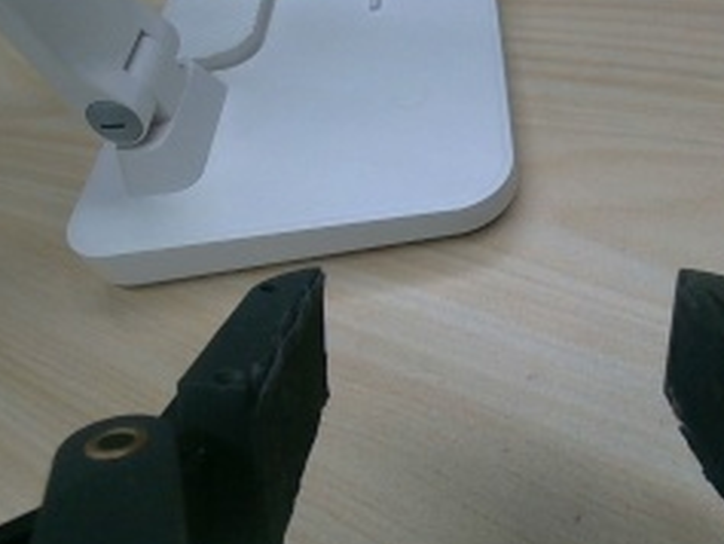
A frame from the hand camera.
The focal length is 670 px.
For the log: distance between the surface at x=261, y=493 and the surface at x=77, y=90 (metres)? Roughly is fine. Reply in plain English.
Best guess: 0.13 m.
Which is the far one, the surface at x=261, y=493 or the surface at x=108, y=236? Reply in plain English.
Farther: the surface at x=108, y=236
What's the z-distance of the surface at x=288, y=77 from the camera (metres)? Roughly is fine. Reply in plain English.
It's 0.21 m away.
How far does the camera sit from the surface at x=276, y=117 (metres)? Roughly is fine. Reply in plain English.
It's roughly 0.20 m from the lens.
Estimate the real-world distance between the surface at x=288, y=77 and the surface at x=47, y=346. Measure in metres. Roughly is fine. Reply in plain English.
About 0.10 m, straight-line.
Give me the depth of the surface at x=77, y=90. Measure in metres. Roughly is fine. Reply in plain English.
The depth is 0.17 m.
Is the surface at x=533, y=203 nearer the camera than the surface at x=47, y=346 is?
Yes
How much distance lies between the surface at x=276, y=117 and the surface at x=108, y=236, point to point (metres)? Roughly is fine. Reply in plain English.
Somewhere around 0.06 m.
